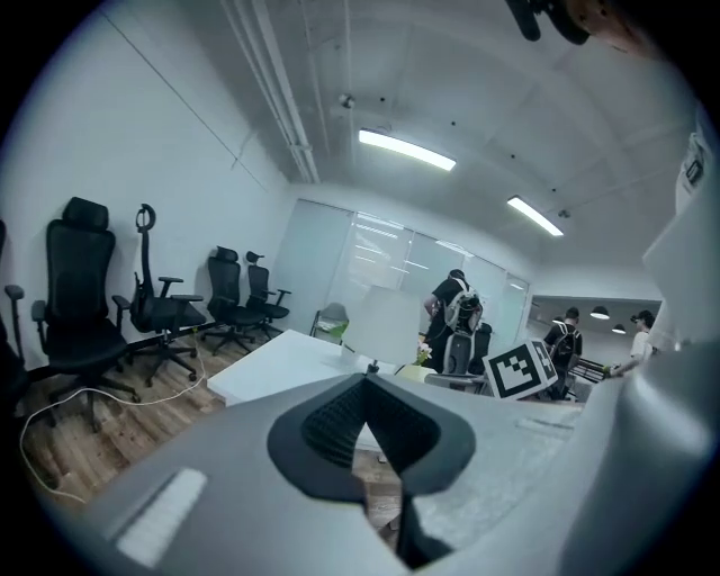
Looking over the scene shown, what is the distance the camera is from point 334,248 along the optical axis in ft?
8.790

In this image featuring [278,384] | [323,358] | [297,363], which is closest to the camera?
[278,384]

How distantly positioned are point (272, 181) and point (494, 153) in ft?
10.374

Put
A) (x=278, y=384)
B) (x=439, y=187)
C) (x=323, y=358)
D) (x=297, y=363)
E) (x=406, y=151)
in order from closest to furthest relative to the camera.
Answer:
1. (x=278, y=384)
2. (x=297, y=363)
3. (x=323, y=358)
4. (x=406, y=151)
5. (x=439, y=187)

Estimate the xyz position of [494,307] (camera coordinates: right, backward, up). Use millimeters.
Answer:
(2538, -2727, -340)

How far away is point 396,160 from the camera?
2409mm

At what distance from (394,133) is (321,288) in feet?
8.368

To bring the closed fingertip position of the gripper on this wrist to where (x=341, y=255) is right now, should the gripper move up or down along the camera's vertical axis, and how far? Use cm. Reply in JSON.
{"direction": "up", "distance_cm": 59.7}

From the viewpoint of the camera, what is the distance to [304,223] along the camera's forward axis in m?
2.666

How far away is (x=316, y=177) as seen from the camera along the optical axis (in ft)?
8.040

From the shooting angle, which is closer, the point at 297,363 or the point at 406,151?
the point at 297,363

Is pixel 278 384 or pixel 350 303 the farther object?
pixel 350 303

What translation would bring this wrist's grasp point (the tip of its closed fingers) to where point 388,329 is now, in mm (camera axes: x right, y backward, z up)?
(58, -273, -37)

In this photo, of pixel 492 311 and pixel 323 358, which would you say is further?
pixel 492 311

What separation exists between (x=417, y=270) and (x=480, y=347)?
5.109ft

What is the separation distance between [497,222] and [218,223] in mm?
4415

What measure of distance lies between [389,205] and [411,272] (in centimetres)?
120.5

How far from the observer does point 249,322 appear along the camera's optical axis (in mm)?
1550

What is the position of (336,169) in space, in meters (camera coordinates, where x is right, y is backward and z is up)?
(-0.415, -2.649, 2.152)

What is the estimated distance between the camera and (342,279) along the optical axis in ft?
8.806

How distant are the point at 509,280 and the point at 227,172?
468.4cm

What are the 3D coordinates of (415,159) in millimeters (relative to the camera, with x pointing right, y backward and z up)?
(882, -2248, 2084)

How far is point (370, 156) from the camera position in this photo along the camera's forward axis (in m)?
2.486

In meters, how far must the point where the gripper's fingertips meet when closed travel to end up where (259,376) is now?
0.484

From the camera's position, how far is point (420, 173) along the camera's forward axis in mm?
2566

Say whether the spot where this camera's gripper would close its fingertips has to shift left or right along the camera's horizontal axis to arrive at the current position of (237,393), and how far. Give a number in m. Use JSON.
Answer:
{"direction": "left", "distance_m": 0.307}

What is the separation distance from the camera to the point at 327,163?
2.640 meters
